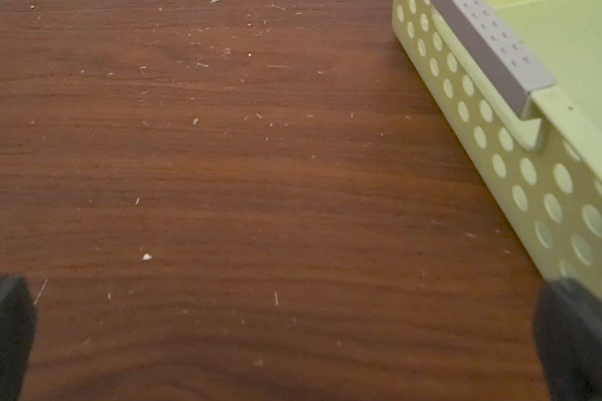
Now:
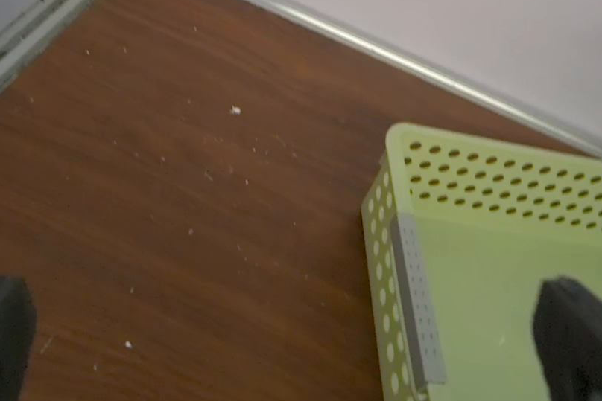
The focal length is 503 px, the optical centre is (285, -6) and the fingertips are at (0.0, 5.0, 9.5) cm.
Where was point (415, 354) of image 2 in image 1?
[499, 75]
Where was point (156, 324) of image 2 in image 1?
[177, 224]
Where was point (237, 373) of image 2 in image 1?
[297, 236]
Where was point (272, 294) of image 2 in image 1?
[315, 145]
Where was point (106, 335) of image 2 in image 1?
[116, 257]
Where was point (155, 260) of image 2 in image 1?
[159, 162]
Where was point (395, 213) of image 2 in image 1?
out of view
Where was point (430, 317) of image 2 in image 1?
[505, 32]
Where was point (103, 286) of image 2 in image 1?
[99, 209]
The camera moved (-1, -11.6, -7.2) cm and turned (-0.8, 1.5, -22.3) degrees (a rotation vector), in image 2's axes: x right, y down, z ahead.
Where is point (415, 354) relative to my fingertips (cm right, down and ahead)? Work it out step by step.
Same point in image 1: (499, 75)
Lens distortion: small, but non-square pixels can throw off triangulation
Depth ≈ 26.1 cm
Right of the camera ≈ 6.8 cm
Down from the camera ≈ 17.5 cm
From the fingertips = (right, down, depth) - fingertips = (6.8, 17.5, 26.1) - (0.0, 5.0, 9.5) = (6.8, 12.5, 16.6) cm
Between the fingers? no
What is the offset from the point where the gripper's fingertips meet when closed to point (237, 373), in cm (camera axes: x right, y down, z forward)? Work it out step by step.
Same point in image 1: (297, 236)
Lens distortion: small, but non-square pixels can throw off triangulation
Depth ≈ 28.9 cm
Right of the camera ≈ -2.8 cm
Down from the camera ≈ 20.4 cm
From the fingertips = (right, down, depth) - fingertips = (-2.8, 20.4, 28.9) - (0.0, 5.0, 9.5) = (-2.8, 15.4, 19.4) cm
Between the fingers? no
